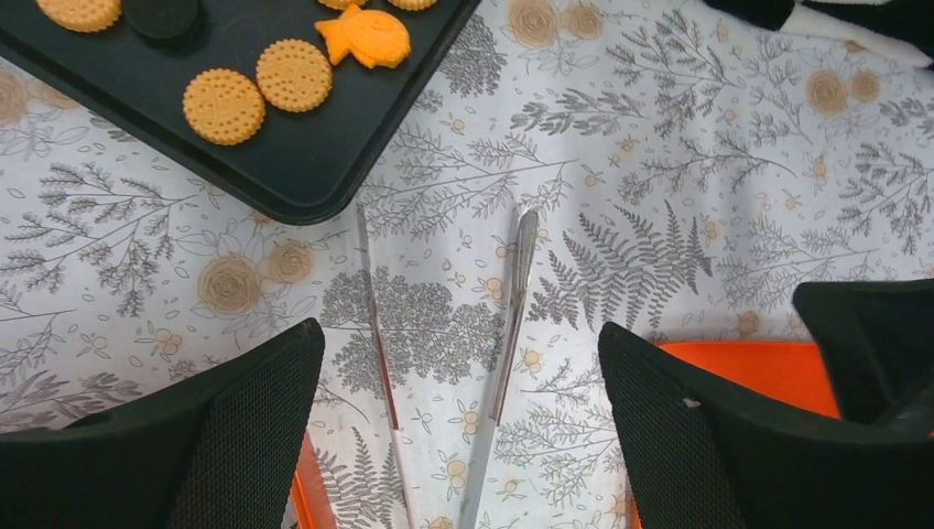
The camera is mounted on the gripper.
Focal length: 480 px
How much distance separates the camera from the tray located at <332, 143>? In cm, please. 32
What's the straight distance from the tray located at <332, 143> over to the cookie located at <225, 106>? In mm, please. 69
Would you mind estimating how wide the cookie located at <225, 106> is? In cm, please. 5
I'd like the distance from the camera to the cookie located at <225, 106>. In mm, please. 302
